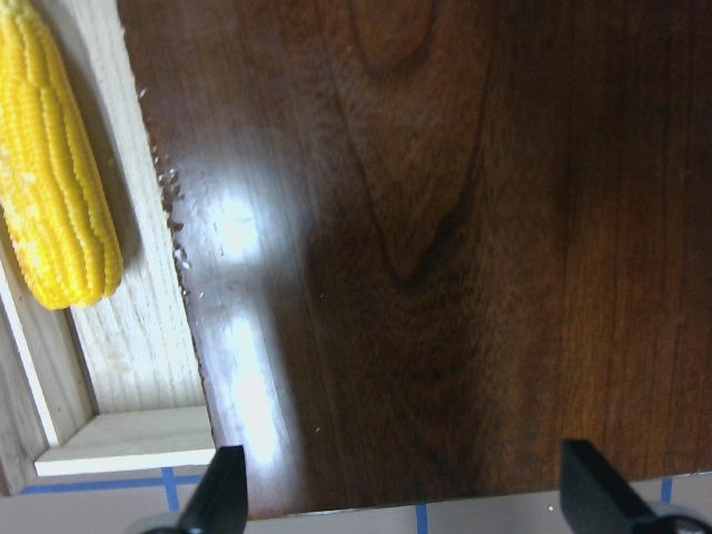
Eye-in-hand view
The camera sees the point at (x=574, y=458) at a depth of 13.4 cm.
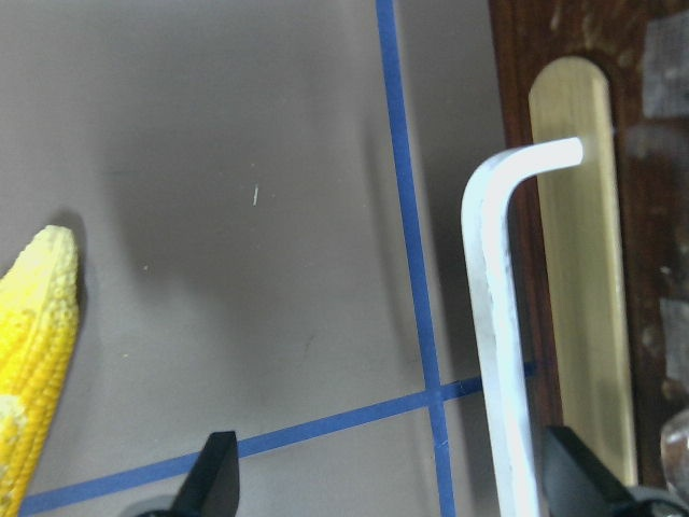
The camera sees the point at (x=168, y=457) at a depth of 26.3 cm.
